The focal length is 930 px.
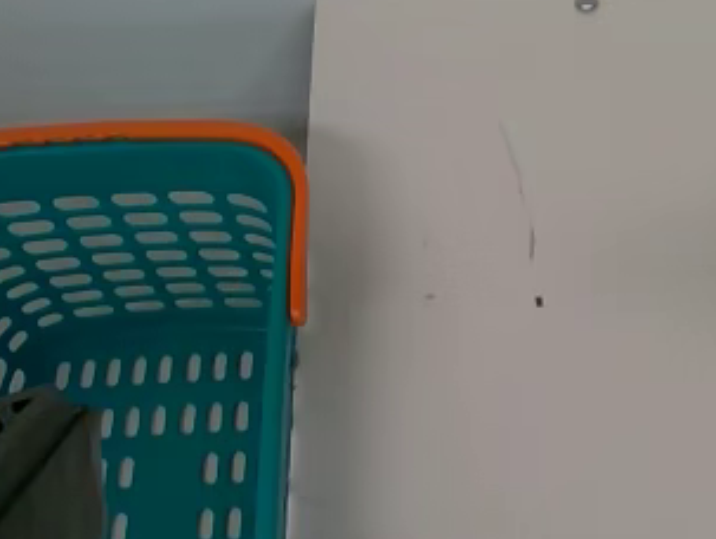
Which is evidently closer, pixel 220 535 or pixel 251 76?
pixel 220 535

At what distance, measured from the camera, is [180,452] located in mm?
622

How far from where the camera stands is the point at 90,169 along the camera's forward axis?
0.534 meters

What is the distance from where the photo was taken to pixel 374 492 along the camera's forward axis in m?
0.450

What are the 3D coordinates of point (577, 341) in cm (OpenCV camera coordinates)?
(11.4, 3.7, 46.8)

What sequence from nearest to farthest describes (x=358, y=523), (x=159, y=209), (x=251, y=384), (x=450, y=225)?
1. (x=358, y=523)
2. (x=450, y=225)
3. (x=159, y=209)
4. (x=251, y=384)

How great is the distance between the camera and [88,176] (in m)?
0.540

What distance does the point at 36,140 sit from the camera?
52.3 centimetres

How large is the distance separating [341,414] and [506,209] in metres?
0.146

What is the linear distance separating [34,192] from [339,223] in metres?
0.173

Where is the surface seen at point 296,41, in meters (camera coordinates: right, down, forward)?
(-0.039, -0.153, 0.648)

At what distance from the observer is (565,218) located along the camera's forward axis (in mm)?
502

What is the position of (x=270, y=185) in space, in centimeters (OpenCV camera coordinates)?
(-4.4, -4.3, 50.2)

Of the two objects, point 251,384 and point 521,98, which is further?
point 251,384

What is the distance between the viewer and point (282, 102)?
703 millimetres

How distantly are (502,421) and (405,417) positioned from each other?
0.049 m

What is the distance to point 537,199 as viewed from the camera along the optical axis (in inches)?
20.11

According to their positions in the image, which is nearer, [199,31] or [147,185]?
[147,185]

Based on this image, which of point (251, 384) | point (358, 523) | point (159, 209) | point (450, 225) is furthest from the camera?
point (251, 384)

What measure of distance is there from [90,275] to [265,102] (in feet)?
0.602

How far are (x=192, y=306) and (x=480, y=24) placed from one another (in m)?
0.266

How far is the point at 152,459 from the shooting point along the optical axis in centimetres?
62.2

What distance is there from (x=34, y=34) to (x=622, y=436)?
1.548 feet
